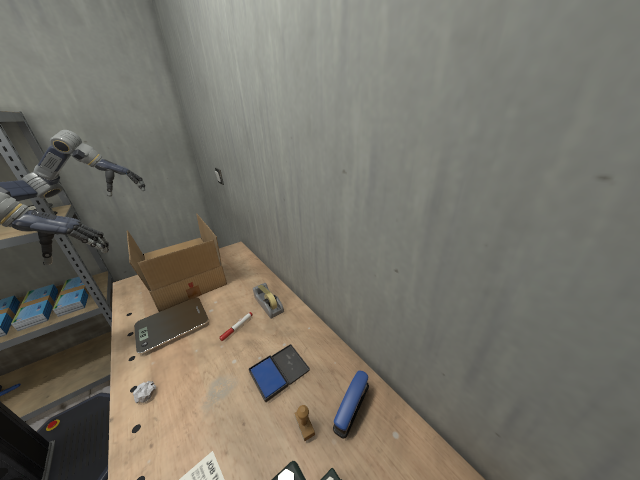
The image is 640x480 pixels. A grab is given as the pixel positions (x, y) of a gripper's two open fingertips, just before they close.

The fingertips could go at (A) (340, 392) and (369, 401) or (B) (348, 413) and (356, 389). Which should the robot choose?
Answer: A

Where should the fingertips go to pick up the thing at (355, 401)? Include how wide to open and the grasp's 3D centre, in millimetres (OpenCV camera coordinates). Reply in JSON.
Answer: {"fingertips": [[343, 393], [363, 407]], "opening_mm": 56, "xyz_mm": [83, 401, 593]}

